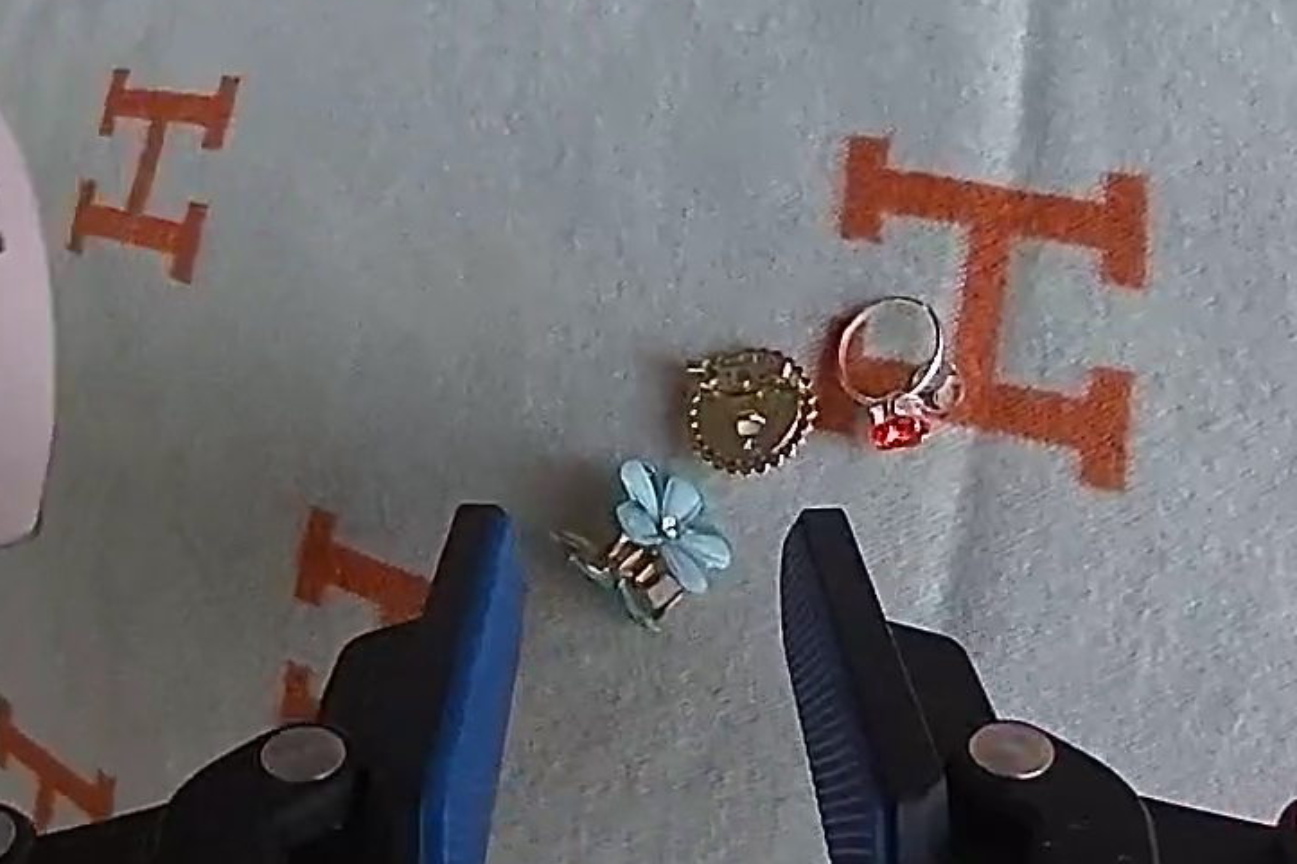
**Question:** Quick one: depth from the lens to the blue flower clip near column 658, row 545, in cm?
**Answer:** 15.2 cm

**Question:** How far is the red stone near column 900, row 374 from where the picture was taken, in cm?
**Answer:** 15.4 cm

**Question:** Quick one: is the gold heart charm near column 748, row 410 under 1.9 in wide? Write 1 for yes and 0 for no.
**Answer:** 1

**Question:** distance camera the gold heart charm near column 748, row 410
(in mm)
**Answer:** 159 mm

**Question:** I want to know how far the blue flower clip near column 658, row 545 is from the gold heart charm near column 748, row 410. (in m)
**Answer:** 0.024 m

